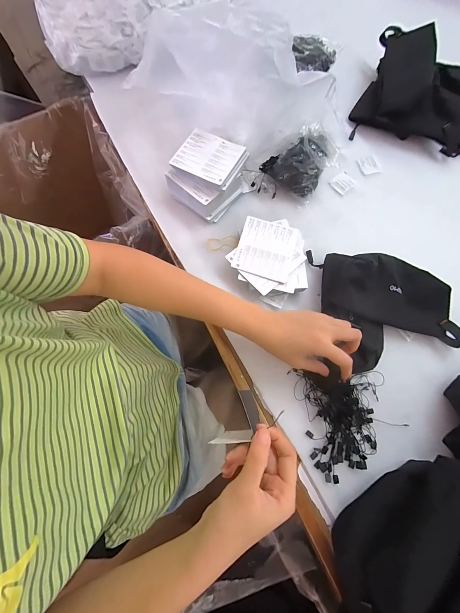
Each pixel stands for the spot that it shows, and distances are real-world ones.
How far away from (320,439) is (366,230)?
35.8 cm

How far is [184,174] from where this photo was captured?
0.44 meters

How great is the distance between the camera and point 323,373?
1.192ft

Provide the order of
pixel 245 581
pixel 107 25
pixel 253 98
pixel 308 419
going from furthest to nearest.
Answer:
pixel 107 25, pixel 245 581, pixel 253 98, pixel 308 419

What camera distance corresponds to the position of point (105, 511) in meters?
0.26

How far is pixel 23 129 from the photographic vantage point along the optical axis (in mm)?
788

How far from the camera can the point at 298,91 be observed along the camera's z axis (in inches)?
16.21

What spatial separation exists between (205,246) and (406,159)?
1.492 feet

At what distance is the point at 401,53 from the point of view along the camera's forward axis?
0.54 meters

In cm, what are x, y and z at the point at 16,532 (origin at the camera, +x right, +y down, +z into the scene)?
(-14.9, 15.9, 18.3)

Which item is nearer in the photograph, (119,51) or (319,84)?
(319,84)

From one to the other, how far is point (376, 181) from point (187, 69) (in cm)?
40.4

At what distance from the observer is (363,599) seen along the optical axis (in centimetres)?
29.3

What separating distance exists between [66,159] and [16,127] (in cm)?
13.4

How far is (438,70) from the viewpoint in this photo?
540 millimetres

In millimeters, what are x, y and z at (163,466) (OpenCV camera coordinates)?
(-94, 226, 369)

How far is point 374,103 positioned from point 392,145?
107mm

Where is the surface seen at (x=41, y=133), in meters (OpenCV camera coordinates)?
(-0.581, -0.534, 0.807)

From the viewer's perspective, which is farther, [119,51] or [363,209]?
[119,51]

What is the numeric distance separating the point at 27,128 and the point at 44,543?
103.5 centimetres

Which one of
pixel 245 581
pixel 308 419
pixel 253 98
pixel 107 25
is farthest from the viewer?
pixel 107 25

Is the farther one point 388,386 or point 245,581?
point 245,581

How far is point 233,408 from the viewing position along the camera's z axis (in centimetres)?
46.0
